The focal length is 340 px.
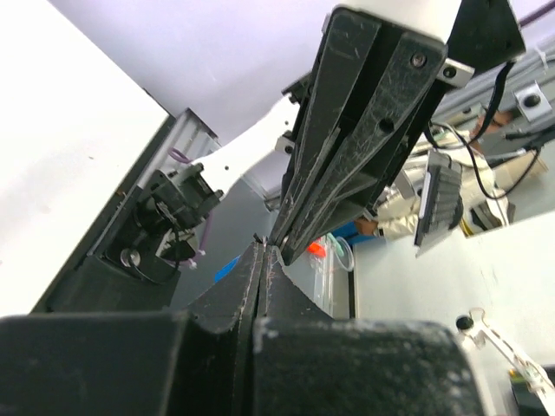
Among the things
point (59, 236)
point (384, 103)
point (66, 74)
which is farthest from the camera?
point (66, 74)

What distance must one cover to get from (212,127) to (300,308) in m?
0.739

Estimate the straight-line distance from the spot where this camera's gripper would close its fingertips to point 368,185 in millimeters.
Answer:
78

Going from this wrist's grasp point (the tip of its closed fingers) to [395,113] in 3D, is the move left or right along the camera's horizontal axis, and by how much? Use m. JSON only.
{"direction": "right", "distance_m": 0.062}

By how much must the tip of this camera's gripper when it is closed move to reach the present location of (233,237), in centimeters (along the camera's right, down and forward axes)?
(-8.2, 3.5, 56.2)

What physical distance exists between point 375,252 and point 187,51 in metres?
2.467

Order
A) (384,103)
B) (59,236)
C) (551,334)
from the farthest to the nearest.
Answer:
(551,334)
(59,236)
(384,103)

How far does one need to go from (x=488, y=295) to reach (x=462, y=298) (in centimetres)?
14.8

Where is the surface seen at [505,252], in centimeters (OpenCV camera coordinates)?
(145.1, 25.7, 213.3)

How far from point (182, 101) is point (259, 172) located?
0.239 m

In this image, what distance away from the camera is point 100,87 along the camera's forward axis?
588 mm

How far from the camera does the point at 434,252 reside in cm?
246.0

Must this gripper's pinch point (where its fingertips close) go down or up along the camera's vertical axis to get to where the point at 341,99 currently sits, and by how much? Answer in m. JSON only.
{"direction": "up", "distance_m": 0.072}

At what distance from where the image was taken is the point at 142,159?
0.603 m

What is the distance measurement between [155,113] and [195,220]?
31.3 cm

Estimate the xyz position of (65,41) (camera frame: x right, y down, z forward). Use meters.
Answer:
(-0.354, -0.287, 0.566)

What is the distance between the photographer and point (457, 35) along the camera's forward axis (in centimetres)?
21.1

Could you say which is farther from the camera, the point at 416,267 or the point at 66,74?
the point at 416,267

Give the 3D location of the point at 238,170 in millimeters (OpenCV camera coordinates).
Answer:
(-54, -59, 488)

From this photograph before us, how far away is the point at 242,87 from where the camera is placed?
2.278 feet

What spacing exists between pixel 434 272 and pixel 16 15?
2.493m

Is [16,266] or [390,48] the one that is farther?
[16,266]

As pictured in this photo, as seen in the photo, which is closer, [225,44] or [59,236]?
[59,236]

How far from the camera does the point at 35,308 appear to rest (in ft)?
1.291

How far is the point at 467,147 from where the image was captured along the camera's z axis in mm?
596

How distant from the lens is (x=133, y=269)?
494mm

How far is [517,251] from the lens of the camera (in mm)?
2091
